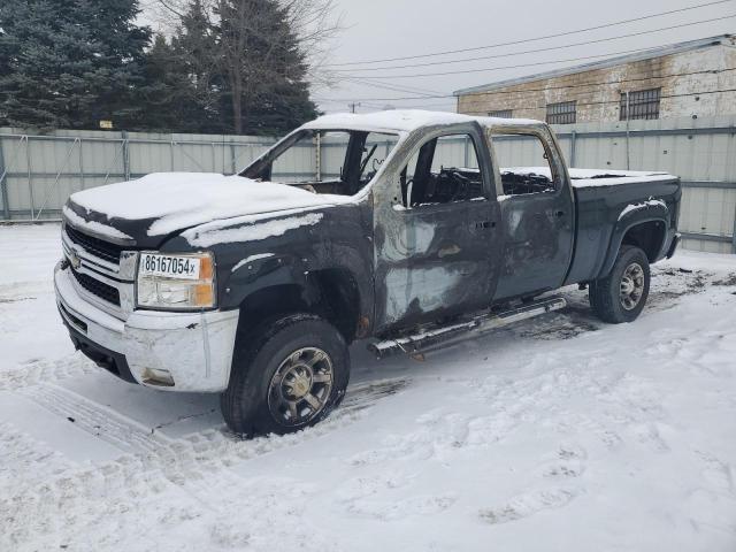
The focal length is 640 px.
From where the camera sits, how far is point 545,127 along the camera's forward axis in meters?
5.77

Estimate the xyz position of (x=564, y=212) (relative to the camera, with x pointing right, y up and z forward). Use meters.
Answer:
(1.68, 0.55, 5.52)

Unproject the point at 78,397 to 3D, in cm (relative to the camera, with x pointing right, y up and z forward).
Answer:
(-209, -88, 466)

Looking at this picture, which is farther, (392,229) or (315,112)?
(315,112)

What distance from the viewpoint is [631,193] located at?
6215 millimetres

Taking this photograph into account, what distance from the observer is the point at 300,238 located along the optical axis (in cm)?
388

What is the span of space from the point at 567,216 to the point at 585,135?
8.62 m

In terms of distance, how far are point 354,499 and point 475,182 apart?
308 centimetres

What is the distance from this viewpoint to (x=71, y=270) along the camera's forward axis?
4.41 m

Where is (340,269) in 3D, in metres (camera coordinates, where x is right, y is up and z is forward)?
(-0.17, 0.04, 4.11)

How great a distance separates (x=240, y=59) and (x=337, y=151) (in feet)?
25.9

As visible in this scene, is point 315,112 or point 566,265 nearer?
point 566,265

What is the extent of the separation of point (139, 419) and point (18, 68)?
1862 centimetres

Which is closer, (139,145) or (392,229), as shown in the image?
(392,229)

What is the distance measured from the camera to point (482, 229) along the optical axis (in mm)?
4875

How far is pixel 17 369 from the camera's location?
5199mm

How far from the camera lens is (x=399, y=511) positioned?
3.15 metres

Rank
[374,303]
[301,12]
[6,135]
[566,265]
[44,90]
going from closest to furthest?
[374,303]
[566,265]
[6,135]
[44,90]
[301,12]

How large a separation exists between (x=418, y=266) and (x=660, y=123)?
9.73 metres

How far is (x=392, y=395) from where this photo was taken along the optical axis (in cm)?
475

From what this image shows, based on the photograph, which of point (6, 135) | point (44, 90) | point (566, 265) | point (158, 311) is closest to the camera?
point (158, 311)

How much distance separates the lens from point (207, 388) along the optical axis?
365 cm

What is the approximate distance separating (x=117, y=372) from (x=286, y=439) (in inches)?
43.0
